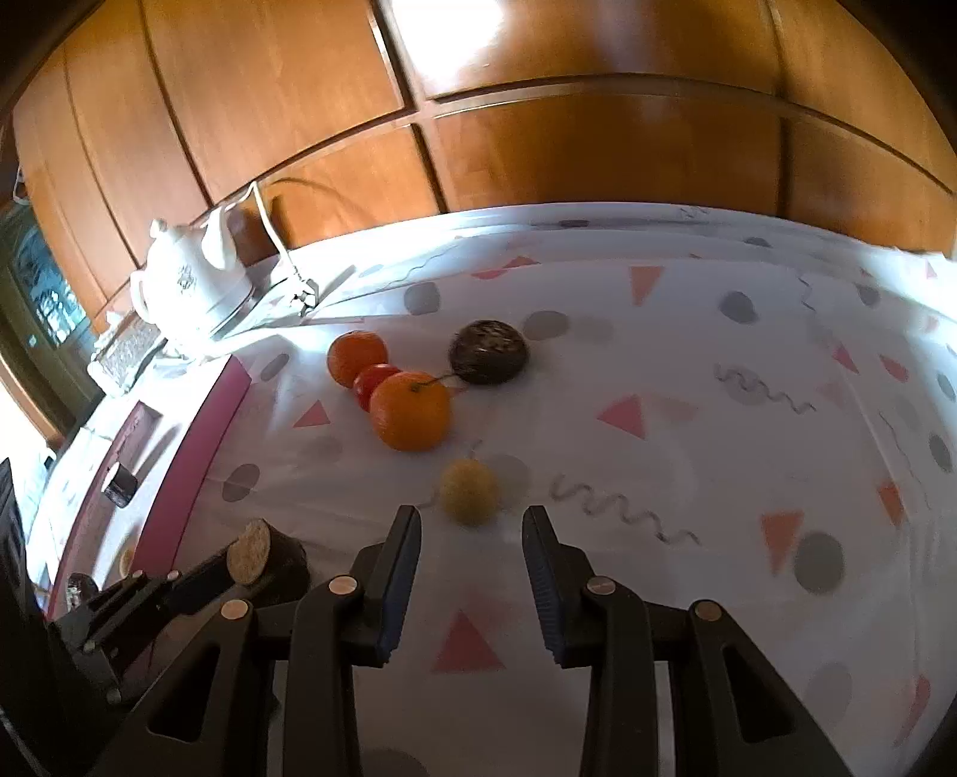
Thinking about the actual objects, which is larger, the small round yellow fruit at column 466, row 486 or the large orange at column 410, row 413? large orange
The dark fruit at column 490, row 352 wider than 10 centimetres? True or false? false
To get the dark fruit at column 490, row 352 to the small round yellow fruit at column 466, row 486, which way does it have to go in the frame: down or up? down
